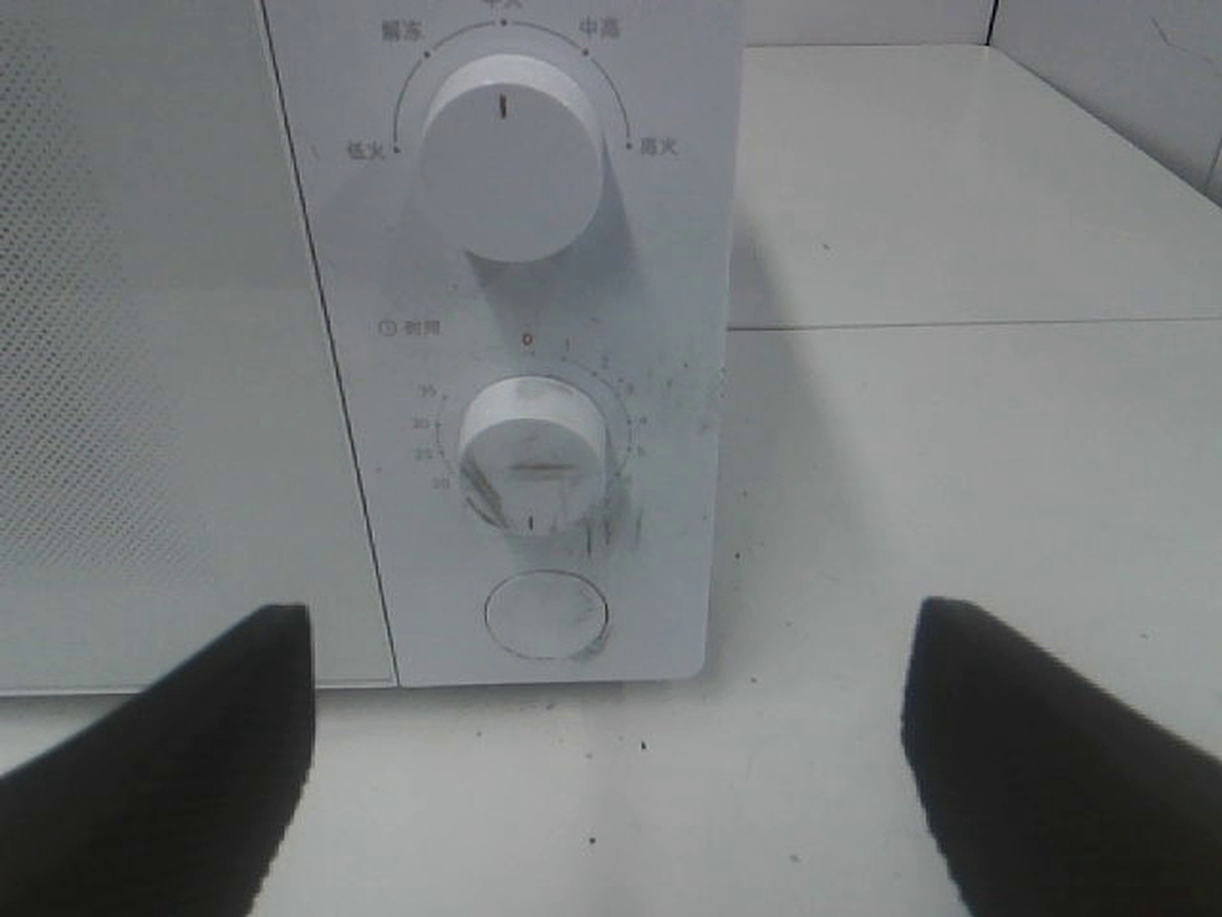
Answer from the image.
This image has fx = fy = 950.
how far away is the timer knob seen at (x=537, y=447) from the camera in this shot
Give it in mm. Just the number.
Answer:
227
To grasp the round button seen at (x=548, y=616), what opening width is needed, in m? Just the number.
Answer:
0.036
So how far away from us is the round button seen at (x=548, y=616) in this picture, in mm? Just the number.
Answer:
278
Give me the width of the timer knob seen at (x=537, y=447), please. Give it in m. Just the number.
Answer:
0.035
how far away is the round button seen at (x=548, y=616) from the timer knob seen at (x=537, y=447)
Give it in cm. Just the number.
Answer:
7.2
